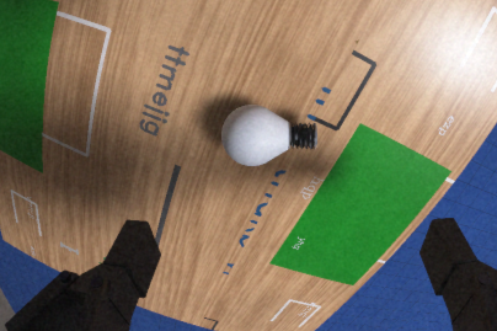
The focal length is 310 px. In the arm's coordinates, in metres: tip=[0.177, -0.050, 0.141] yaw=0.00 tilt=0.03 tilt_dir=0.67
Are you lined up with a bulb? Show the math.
Bulb: at (262, 136)
Going straight down, the gripper lands at: (287, 174)
Gap right in the picture: about -0.010 m
Gap up in the picture: about 0.034 m
Picture right, in the arm's axes = (cos(yaw), sin(yaw)) = (cos(0.00), sin(0.00)) = (1.000, 0.000)
Picture up, in the arm's axes = (-sin(yaw), cos(yaw)) = (0.000, 1.000)
Move = gap right * picture right + gap up * picture up = -0.010 * (1.000, 0.000) + 0.034 * (0.000, 1.000) = (-0.010, 0.034) m
Target = tip + move = (0.177, -0.050) + (-0.010, 0.034) = (0.167, -0.016) m
Distance to move = sqrt((-0.010)^2 + 0.034^2) = 0.035 m
Lined up (within 0.02 m)? 0.035 >= 0.02, so no
